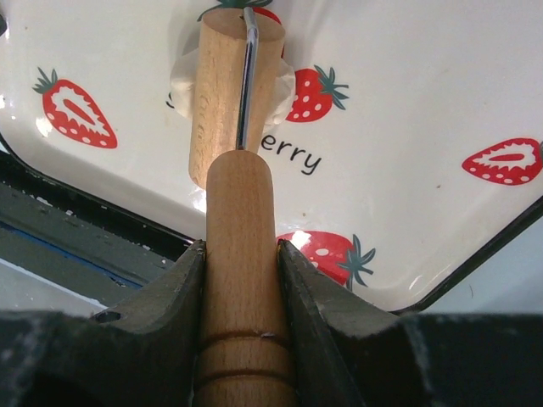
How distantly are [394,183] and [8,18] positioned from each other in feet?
0.876

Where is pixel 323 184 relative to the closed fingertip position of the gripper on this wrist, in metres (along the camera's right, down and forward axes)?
(0.046, -0.031, 0.102)

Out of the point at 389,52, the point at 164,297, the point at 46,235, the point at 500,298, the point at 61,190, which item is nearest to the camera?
the point at 164,297

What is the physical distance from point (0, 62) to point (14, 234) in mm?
185

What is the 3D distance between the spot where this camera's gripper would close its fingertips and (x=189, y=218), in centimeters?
15.3

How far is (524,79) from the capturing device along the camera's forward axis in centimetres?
19.2

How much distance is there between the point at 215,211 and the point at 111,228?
0.221 m

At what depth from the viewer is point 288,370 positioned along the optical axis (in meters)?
0.101

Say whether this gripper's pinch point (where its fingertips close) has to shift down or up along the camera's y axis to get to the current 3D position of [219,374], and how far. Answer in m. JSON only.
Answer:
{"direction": "down", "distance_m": 0.028}

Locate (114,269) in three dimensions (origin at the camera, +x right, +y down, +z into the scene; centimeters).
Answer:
(-15.7, 6.6, 35.3)

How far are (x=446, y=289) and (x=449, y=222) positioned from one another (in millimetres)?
66

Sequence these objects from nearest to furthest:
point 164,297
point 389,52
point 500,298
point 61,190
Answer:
point 164,297 < point 389,52 < point 500,298 < point 61,190

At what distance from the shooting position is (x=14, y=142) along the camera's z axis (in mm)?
270

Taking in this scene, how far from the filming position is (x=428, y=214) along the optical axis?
0.816ft

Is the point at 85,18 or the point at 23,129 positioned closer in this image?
the point at 85,18

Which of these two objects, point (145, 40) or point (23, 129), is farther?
point (23, 129)

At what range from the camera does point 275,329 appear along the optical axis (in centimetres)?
10.6

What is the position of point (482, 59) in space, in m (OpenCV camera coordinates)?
(0.105, -0.072, 0.190)

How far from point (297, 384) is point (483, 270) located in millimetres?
225

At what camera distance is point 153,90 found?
0.231m

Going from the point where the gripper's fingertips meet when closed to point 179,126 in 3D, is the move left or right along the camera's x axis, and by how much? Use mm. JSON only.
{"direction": "left", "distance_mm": 52}

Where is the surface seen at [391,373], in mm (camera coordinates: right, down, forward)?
(15, 22, 47)

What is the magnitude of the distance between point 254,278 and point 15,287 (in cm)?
42.6

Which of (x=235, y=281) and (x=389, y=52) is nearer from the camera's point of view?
(x=235, y=281)

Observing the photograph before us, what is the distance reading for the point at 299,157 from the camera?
242mm

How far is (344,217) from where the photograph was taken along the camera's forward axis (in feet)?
0.866

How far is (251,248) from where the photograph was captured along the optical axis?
0.124 m
